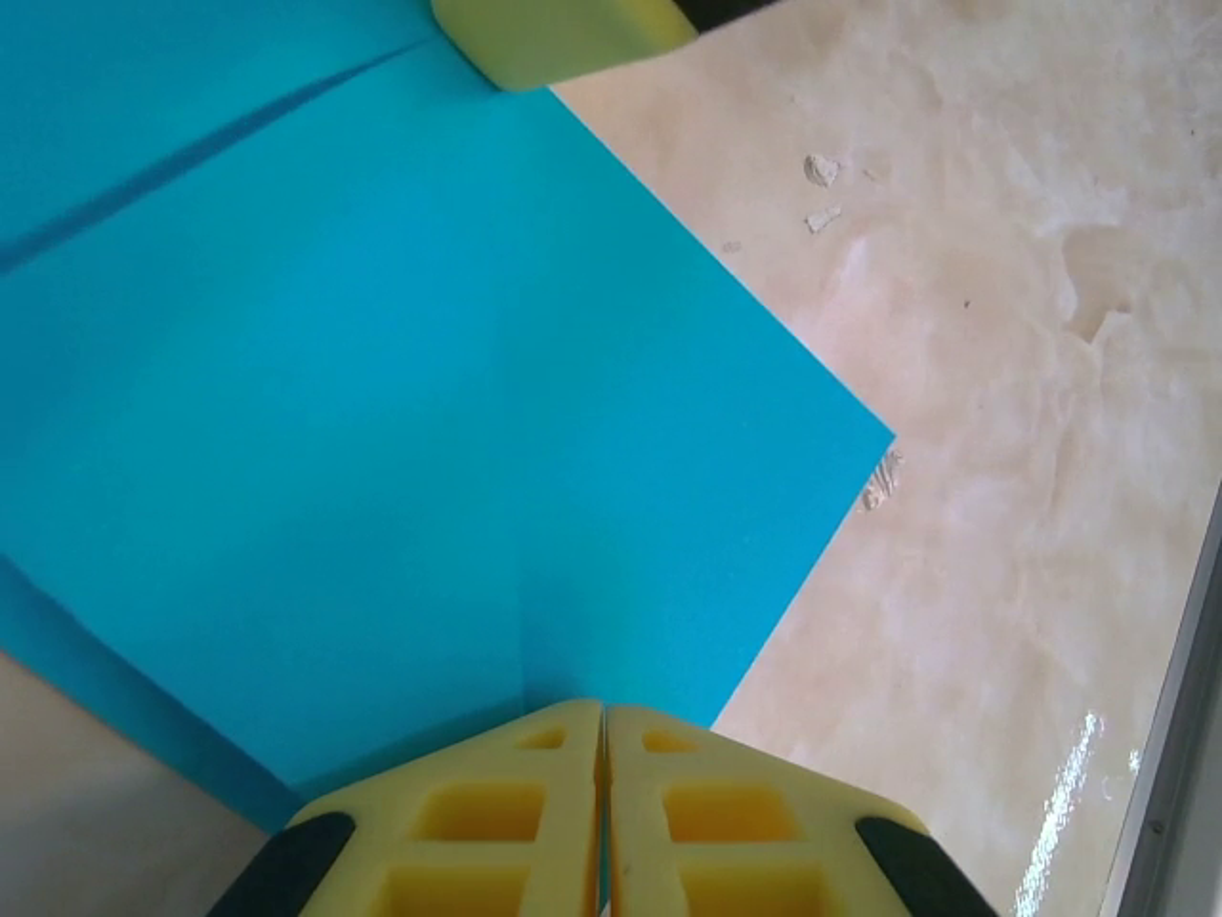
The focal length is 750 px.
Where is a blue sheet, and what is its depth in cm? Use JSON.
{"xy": [405, 444], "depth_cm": 8.9}
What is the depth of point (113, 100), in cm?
7.9
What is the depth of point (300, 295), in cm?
8.5
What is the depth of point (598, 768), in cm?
7.8
